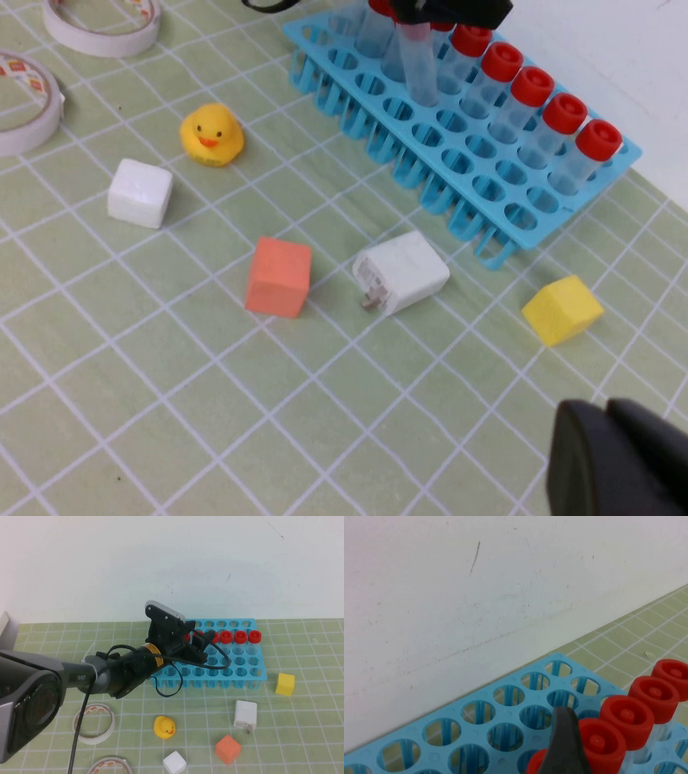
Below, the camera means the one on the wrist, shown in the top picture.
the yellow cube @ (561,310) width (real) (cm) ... 5.1
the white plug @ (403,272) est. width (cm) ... 6.4
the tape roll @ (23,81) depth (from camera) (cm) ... 50.6
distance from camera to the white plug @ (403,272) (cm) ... 46.9
